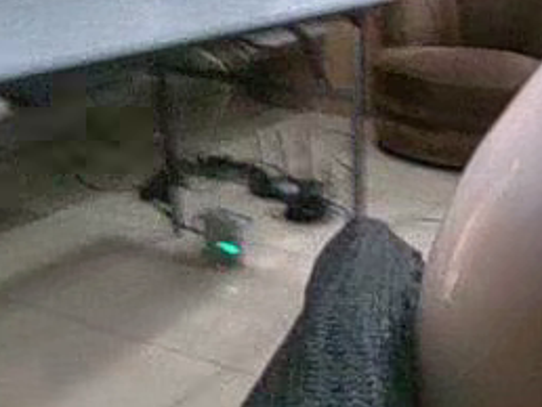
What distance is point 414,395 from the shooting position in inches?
2.80

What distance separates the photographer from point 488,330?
6.9 cm

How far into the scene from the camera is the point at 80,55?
1.085m

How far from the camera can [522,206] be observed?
0.066 meters

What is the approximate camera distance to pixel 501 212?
6.8 cm

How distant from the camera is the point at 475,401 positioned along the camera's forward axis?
0.071 meters
